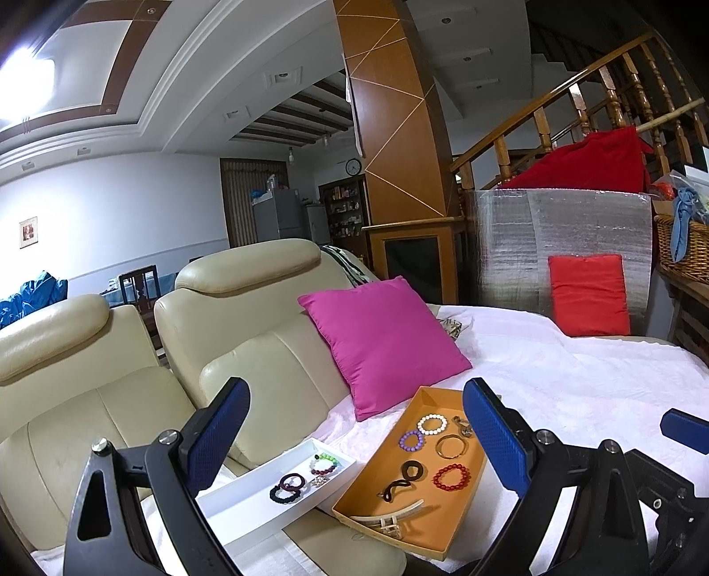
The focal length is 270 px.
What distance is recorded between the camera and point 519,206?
103.0 cm

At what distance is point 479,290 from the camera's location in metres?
1.299

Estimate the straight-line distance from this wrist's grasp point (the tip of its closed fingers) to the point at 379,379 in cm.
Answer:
52.7

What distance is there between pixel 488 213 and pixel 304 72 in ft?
8.383

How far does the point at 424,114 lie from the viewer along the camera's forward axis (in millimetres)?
968

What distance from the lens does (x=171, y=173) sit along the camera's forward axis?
3110 millimetres

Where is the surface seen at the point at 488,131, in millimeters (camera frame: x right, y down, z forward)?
(2227, -2860, 3452)

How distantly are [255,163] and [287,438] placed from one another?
5174mm

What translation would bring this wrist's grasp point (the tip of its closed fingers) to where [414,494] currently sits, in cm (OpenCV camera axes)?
(10.7, 30.5, 25.9)

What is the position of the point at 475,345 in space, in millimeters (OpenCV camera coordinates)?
(412, 142, 854)

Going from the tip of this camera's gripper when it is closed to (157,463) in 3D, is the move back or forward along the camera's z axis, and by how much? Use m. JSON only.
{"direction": "back", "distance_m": 0.074}

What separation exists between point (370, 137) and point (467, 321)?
37.77 inches

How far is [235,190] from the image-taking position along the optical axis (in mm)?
4159

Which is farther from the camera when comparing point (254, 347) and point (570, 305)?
point (570, 305)

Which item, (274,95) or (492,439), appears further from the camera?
(274,95)

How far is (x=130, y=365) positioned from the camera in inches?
21.33

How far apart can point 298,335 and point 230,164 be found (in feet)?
15.162

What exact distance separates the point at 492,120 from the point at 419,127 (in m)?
3.814

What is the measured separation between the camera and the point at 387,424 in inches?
23.63

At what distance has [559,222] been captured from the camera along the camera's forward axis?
944 millimetres

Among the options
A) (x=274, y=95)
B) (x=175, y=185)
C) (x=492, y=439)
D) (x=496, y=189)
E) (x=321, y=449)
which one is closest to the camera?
(x=492, y=439)

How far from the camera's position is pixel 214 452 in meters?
0.079

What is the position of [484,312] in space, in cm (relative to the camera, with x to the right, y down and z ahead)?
(49.2, 3.3, 94.7)

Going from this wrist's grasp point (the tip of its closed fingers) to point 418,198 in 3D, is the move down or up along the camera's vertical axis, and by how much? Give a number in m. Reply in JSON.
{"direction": "up", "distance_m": 0.503}

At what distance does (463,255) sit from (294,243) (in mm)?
817

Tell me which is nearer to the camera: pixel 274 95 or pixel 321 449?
pixel 321 449

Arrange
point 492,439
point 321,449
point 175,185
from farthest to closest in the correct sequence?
point 175,185 > point 321,449 > point 492,439
